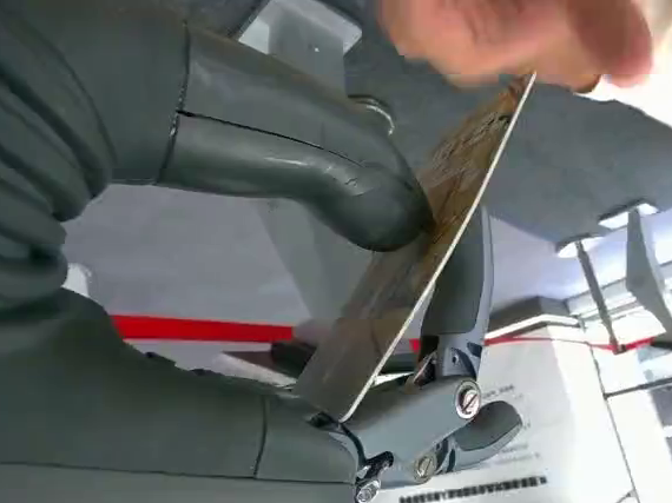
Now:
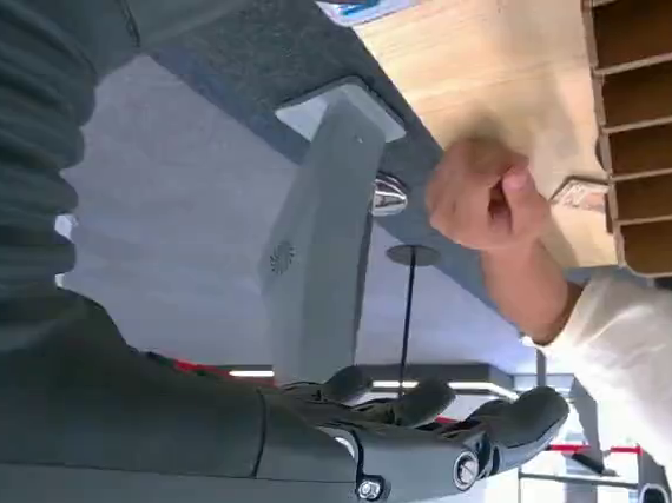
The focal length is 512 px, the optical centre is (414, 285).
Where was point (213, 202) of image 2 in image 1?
[206, 197]
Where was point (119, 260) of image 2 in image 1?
[144, 300]
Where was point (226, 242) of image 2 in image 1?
[235, 241]
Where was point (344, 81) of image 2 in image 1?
out of view
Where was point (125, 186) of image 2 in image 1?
[116, 210]
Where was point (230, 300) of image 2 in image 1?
[264, 310]
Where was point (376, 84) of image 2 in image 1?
out of view
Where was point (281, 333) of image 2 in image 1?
[299, 258]
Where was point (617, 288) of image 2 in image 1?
out of view
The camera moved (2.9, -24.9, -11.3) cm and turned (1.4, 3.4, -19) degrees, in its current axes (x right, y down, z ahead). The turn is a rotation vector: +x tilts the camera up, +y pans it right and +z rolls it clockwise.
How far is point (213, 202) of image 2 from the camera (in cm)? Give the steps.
Same point in image 1: (206, 197)
Lens distortion: small
Without the rotation = (206, 197) rotated by (-1.4, -3.4, 19) degrees = (211, 139)
Parallax in y = 139 - 202 = -63 px
Pixels from centre = 139 - 285 = -146 px
Depth = (focal length * move down - pixels from centre * move ahead) / parallax = (512 * (-24.9) - (-146) * (-11.3)) / (-63) = (-12748.8 - 1649.8) / (-63) = -14398.6 / (-63) = 228.5 cm
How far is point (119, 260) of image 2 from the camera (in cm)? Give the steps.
Same point in image 1: (144, 300)
Lens distortion: small
Without the rotation = (144, 300) rotated by (-1.4, -3.4, 19) degrees = (113, 216)
Parallax in y = 216 - 260 = -44 px
Pixels from centre = 216 - 285 = -69 px
Depth = (focal length * move down - pixels from centre * move ahead) / parallax = (512 * (-24.9) - (-69) * (-11.3)) / (-44) = (-12748.8 - 779.7) / (-44) = -13528.5 / (-44) = 307.5 cm
